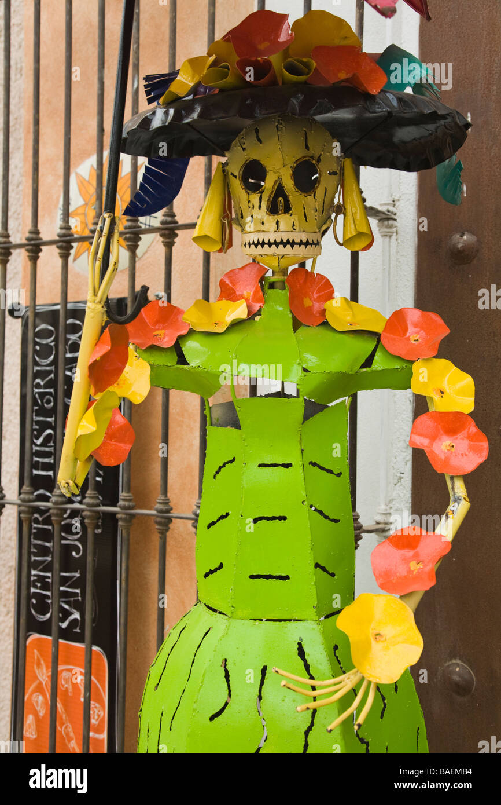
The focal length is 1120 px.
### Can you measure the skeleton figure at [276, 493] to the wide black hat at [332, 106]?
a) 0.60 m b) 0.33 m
a)

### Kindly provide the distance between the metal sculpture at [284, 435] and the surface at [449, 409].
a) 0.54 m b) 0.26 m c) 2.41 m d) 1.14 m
b)

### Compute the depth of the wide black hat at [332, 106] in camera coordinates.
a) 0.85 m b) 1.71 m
b)

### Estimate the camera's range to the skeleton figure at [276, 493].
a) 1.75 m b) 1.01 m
a)

